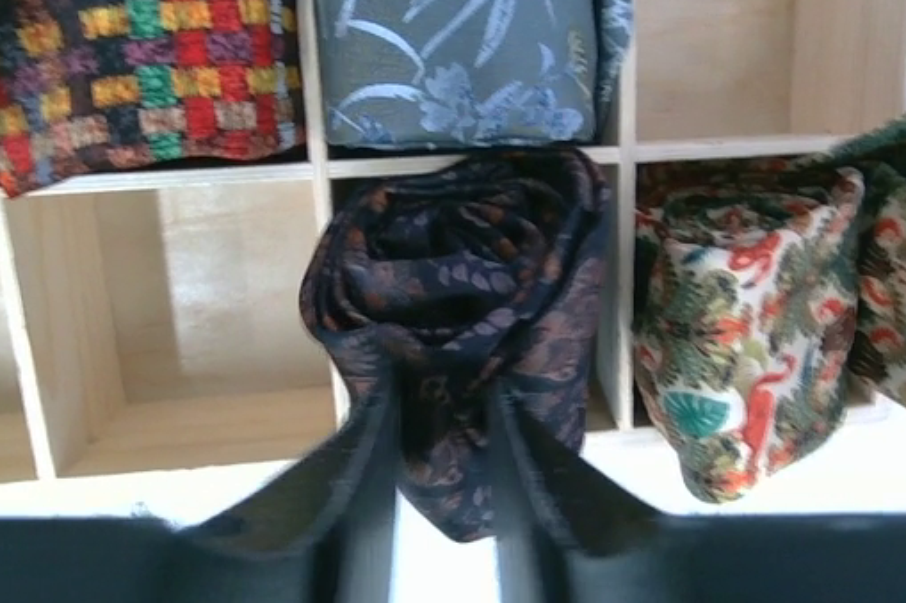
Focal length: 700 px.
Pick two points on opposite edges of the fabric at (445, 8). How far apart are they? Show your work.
Real size: about 7.3 cm
Edge pixels: (319, 8), (630, 8)
Size in pixels = 630 - 319 = 311 px
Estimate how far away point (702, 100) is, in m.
0.23
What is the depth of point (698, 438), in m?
0.17
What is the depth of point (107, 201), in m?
0.21
